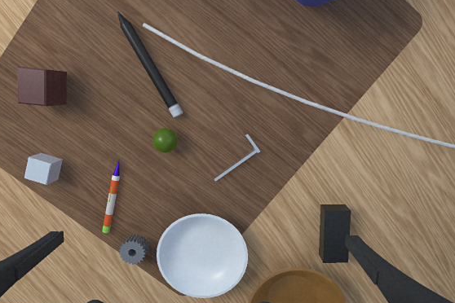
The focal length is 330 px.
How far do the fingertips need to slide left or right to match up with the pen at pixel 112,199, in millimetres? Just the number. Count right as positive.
-132
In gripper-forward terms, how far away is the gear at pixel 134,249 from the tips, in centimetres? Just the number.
24.7
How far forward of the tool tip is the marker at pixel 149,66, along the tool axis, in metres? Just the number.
0.250
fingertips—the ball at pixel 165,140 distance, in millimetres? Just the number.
244
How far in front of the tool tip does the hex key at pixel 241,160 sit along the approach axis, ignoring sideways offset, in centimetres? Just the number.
25.6
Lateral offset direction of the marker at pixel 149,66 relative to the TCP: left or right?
left
